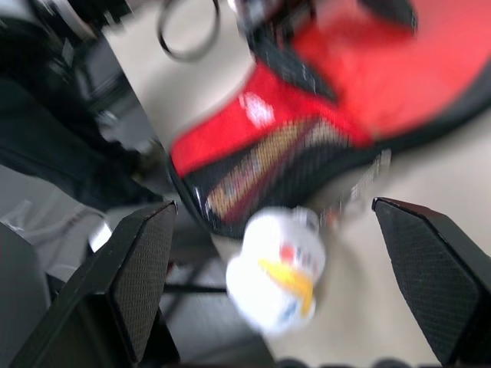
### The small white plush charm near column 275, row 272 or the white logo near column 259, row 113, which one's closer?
the small white plush charm

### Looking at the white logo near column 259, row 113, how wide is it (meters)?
about 0.017 meters

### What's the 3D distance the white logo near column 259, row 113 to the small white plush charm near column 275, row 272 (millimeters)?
about 122 millimeters

